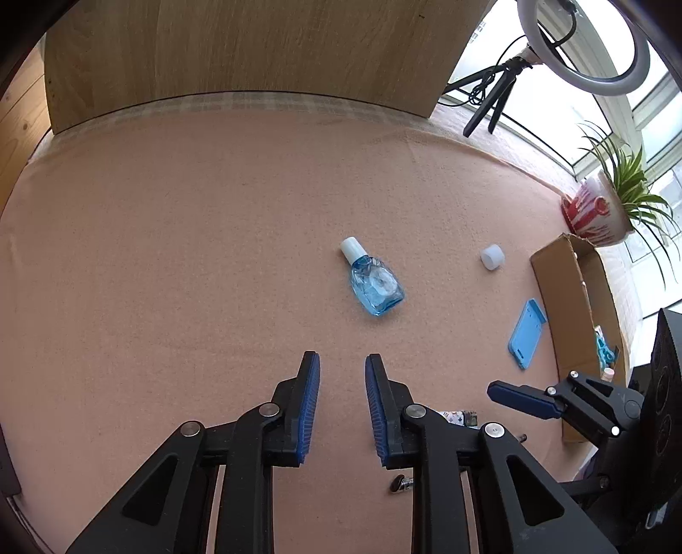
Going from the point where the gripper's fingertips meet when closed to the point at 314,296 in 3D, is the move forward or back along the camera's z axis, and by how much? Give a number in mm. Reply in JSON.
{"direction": "forward", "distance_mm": 38}

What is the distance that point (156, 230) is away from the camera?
147mm

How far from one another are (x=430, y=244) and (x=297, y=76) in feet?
0.825

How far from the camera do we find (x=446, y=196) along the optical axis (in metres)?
0.253

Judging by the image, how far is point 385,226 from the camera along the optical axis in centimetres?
20.8

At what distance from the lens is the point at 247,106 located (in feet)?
0.718

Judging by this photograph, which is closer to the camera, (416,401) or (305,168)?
(416,401)

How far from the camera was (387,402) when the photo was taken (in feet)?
0.264

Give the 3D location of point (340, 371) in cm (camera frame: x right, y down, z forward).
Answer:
(-0.1, 4.9, 15.6)

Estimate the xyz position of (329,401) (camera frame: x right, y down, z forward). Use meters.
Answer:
(-0.008, 0.066, 0.148)

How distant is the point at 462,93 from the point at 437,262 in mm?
488

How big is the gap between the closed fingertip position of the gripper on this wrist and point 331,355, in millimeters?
29

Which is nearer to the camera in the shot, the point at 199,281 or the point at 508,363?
the point at 199,281

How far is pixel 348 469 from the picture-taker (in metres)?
0.135

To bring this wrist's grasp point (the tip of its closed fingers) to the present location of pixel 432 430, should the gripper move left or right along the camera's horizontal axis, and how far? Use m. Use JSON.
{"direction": "right", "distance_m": 0.027}

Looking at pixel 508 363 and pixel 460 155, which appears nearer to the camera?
pixel 508 363

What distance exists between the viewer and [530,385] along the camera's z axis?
0.205m

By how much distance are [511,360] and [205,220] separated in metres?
0.284

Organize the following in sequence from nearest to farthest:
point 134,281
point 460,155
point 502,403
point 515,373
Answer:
point 134,281 → point 502,403 → point 515,373 → point 460,155

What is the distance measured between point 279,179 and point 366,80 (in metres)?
0.206

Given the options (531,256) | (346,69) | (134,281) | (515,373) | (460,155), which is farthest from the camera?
(460,155)

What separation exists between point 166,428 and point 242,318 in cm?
8.3

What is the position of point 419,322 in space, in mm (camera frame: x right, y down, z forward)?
(56, 23, 186)

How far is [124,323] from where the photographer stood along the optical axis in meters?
0.121

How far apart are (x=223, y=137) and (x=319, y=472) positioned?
10.81 inches

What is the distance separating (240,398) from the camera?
0.434 feet

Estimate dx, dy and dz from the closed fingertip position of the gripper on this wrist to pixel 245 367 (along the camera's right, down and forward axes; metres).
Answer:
(-0.056, 0.010, 0.009)
